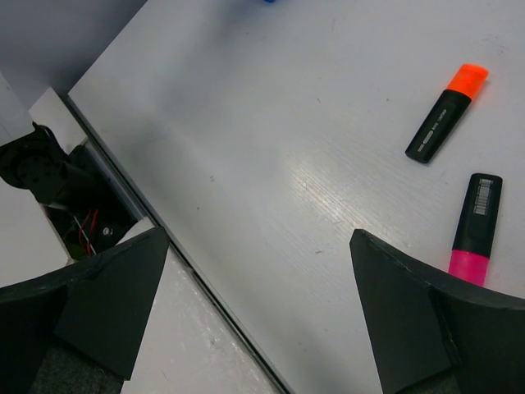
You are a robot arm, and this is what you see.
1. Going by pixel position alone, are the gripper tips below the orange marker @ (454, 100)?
Yes
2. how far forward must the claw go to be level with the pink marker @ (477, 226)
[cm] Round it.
Approx. 7 cm
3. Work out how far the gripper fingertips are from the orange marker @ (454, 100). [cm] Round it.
Approx. 26 cm
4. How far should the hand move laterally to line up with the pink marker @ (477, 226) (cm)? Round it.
Right: 18 cm
